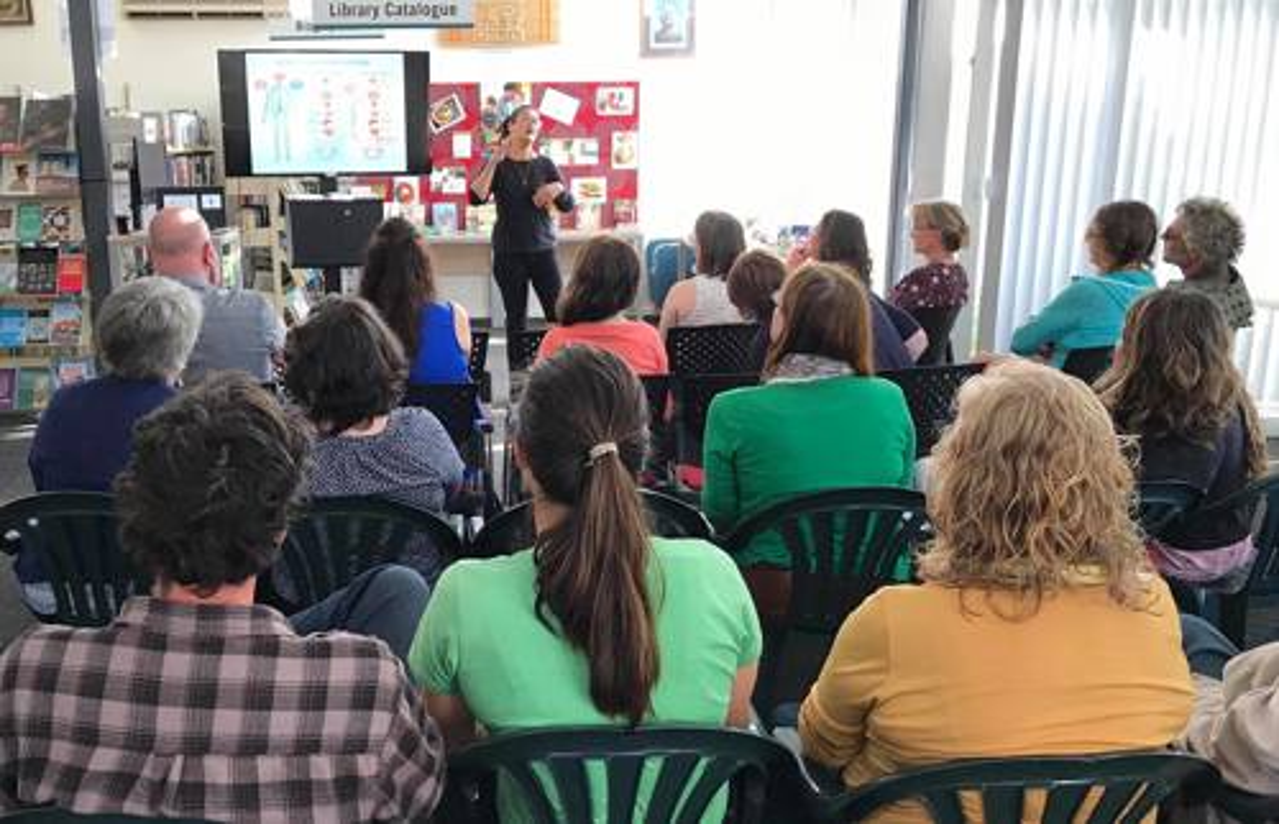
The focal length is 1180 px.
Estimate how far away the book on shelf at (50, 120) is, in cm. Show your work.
Endpoints: (49, 96), (49, 152)
True size ≈ 27.2 cm
Size in pixels = 152 − 96 = 56 px
Depth = focal length × true size ÷ size in pixels = 1180 × 27.2 ÷ 56 = 573.1 cm
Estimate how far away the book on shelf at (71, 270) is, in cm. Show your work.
Endpoints: (70, 251), (70, 294)
True size ≈ 21.4 cm
Size in pixels = 294 − 251 = 43 px
Depth = focal length × true size ÷ size in pixels = 1180 × 21.4 ÷ 43 = 587.3 cm
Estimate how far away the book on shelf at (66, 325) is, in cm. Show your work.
Endpoints: (65, 300), (65, 345)
True size ≈ 23.2 cm
Size in pixels = 345 − 300 = 45 px
Depth = focal length × true size ÷ size in pixels = 1180 × 23.2 ÷ 45 = 608.4 cm
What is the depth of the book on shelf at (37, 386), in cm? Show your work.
Endpoints: (35, 367), (35, 411)
True size ≈ 22.5 cm
Size in pixels = 411 − 367 = 44 px
Depth = focal length × true size ÷ size in pixels = 1180 × 22.5 ÷ 44 = 603.4 cm
